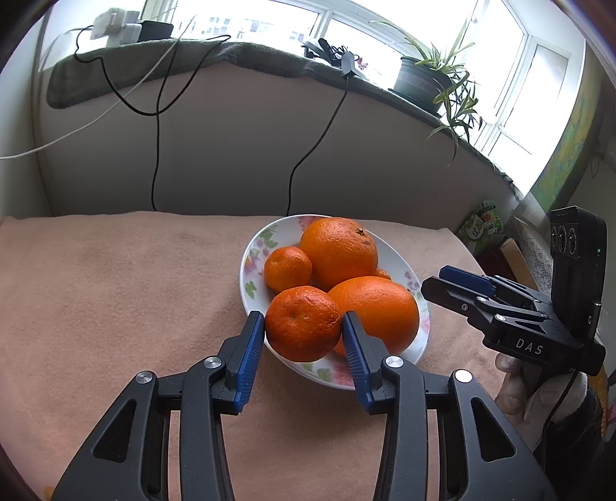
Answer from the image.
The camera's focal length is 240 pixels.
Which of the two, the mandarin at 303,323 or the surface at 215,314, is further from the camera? the surface at 215,314
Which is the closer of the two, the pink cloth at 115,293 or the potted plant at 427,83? the pink cloth
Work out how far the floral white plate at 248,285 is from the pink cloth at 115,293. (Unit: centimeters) ~11.9 cm
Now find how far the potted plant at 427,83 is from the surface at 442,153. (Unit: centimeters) ~17.6 cm
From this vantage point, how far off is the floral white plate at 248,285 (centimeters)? ~17.0 cm
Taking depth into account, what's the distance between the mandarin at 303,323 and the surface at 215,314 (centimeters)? ~9.7 cm
